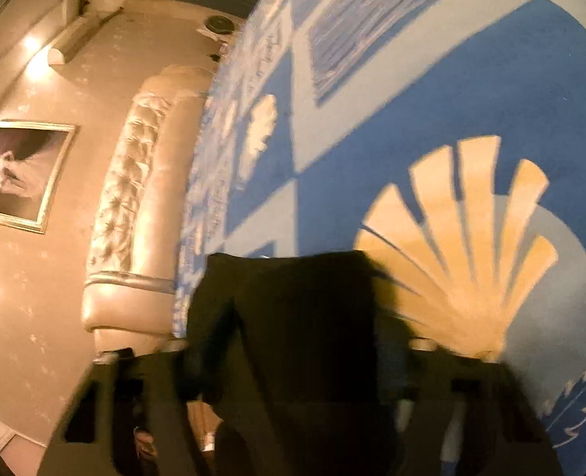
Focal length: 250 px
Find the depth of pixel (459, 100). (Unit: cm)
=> Approx. 7.7 cm
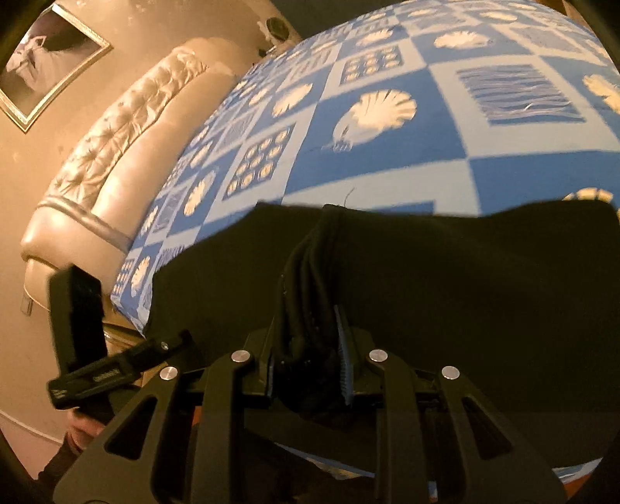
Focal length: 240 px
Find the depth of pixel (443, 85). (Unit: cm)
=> Approx. 23.2 cm
